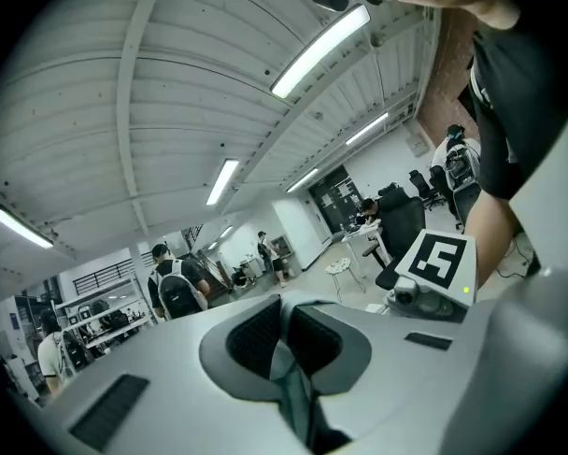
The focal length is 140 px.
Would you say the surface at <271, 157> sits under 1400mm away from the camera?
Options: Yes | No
No
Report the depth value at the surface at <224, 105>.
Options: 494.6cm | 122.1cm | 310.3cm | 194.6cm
122.1cm
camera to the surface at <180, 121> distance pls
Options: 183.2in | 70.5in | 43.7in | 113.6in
43.7in
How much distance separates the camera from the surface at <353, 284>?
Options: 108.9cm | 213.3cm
213.3cm
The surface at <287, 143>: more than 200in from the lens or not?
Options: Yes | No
No
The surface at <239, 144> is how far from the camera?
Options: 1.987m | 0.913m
1.987m
